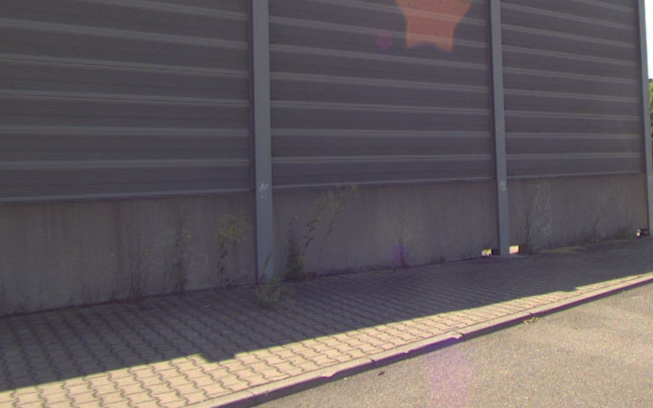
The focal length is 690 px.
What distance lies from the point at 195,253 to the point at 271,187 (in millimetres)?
1148

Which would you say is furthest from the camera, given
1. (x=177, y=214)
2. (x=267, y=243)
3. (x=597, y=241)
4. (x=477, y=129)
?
(x=597, y=241)

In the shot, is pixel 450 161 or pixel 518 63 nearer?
pixel 450 161

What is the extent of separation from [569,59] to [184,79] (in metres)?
6.75

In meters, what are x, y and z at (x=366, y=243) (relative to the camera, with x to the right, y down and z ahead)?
(0.53, 0.48, 8.97)

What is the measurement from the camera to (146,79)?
7.50 m

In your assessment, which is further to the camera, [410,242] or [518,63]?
[518,63]

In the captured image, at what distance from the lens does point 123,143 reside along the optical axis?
24.3 ft

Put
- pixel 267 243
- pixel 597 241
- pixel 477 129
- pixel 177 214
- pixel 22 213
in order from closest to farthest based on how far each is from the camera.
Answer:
pixel 22 213
pixel 177 214
pixel 267 243
pixel 477 129
pixel 597 241

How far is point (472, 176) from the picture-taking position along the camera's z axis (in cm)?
1008

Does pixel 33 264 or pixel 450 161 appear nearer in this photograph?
pixel 33 264

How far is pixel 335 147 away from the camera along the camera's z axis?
8.76 metres

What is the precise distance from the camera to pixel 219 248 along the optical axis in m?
7.84

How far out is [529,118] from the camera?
422 inches

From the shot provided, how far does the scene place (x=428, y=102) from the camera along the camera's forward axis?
963 centimetres

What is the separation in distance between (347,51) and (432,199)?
2319 millimetres

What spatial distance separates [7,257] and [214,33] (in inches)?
121

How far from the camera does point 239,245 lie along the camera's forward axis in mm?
8022

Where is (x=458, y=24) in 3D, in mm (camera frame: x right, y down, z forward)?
(1949, -2549, 9915)

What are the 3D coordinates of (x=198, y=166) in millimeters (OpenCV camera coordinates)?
(-1405, -413, 7812)

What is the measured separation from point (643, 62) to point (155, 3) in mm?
9214

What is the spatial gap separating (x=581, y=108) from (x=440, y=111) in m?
3.24

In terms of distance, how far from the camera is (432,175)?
9650 mm
